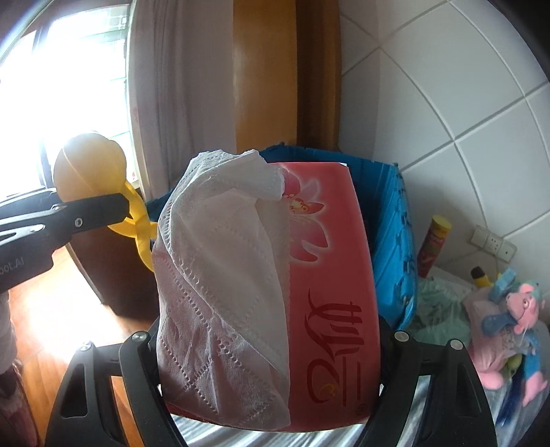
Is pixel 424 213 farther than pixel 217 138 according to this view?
No

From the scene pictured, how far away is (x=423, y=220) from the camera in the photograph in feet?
2.181

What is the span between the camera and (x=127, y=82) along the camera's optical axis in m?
0.729

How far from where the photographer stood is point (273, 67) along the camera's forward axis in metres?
0.581

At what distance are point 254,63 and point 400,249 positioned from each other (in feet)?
2.634

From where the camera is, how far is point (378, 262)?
0.331 meters

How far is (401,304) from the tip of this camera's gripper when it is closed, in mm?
127

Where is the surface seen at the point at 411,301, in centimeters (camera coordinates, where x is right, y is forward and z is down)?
(12.9, 15.7, 6.1)

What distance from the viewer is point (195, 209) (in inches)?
3.03

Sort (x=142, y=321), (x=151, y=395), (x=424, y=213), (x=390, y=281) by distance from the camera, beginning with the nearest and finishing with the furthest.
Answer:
(x=151, y=395)
(x=390, y=281)
(x=424, y=213)
(x=142, y=321)

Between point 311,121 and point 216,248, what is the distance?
0.743m

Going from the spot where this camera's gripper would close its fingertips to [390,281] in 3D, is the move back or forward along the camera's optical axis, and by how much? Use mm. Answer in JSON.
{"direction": "forward", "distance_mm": 87}

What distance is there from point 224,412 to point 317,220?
0.289 feet

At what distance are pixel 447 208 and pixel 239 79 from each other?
950 millimetres

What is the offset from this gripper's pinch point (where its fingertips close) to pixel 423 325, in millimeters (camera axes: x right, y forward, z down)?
(322, 203, 156)

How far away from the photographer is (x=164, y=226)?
7.9 cm

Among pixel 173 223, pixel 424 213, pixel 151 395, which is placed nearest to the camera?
pixel 151 395

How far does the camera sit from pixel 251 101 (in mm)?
711

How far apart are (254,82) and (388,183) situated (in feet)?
1.980

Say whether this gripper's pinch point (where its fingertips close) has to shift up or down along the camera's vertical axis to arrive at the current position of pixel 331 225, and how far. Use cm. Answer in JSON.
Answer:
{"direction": "up", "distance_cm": 4.1}

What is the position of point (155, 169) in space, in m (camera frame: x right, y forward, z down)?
(-0.665, 1.051, -0.376)

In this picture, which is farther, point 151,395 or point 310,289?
point 310,289

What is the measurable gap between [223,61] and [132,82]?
51.4cm

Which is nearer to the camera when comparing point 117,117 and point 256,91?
point 256,91

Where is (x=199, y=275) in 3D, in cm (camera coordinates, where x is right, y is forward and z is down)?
(-2.3, 6.6, 1.3)

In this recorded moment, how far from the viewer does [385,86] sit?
0.522 meters

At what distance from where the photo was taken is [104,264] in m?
1.096
